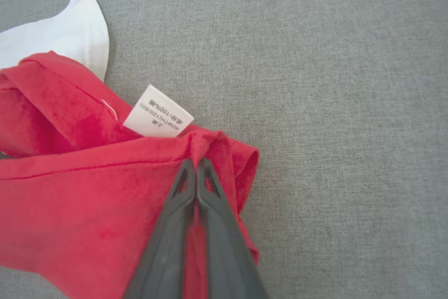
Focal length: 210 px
To grasp the white care label at <158, 113>, the gripper must open about 0.026 metres.
The estimated depth of the white care label at <158, 113> from the camera is 0.105 metres.
